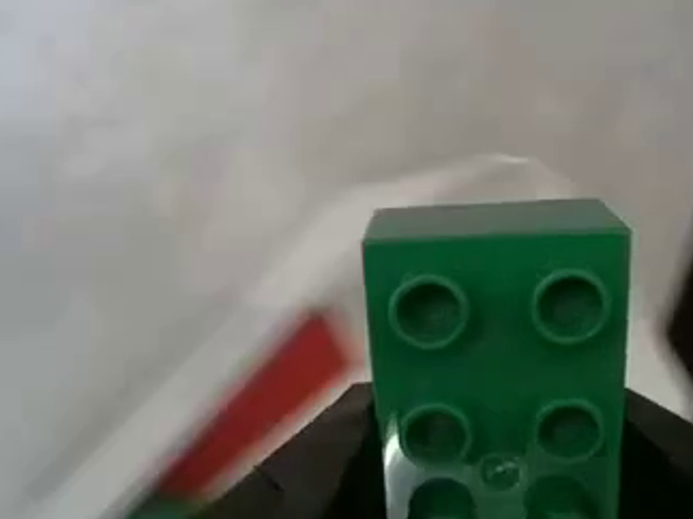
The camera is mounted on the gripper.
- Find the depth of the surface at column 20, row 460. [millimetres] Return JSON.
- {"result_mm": 214}
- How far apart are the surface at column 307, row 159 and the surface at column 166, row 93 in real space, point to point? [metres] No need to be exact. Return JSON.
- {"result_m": 0.05}
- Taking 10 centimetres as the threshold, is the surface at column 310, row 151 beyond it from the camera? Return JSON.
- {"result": true}
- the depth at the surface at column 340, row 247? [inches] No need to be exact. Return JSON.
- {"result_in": 10}
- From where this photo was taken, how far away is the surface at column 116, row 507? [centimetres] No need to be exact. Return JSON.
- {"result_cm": 23}
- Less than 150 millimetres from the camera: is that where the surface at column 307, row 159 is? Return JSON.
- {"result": false}
